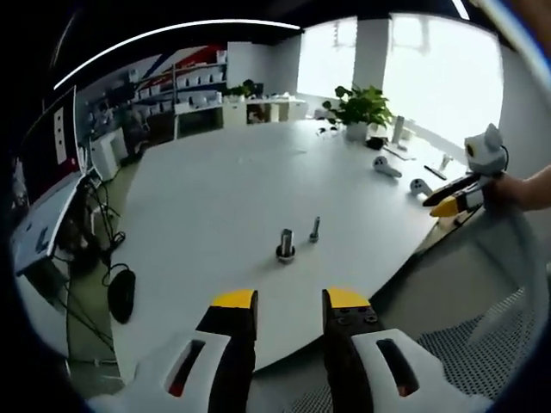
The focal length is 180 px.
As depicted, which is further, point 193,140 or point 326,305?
point 193,140

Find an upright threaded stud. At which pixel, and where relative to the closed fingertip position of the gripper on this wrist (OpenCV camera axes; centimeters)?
(286, 242), offset (0.2, 0.2, 17.0)

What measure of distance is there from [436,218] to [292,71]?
15.591 feet

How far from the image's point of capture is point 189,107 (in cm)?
217.8

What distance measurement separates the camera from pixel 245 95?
291.3 cm

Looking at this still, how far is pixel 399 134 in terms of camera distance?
101.5 centimetres

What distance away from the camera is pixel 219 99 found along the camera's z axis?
2586 mm

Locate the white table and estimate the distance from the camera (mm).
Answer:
(215, 198), 462 mm

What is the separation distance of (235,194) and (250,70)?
17.686ft

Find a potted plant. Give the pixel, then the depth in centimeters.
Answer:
[360, 107], 83.1 centimeters

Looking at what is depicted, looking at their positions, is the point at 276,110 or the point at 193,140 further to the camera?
the point at 276,110

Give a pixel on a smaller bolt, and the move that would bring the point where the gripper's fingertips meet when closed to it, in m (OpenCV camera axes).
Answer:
[316, 229], offset (0.060, -0.012, 0.227)

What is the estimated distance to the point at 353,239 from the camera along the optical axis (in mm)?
369

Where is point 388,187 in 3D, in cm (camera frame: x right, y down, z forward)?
(35.2, -7.8, 55.7)

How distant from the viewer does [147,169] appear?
23.82 inches

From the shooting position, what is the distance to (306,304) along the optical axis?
25.8 centimetres

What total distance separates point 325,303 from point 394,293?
264 millimetres

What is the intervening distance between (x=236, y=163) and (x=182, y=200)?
0.258 m

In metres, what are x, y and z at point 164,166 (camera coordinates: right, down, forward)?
(-0.515, -0.182, 0.624)

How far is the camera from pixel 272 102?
9.755 feet
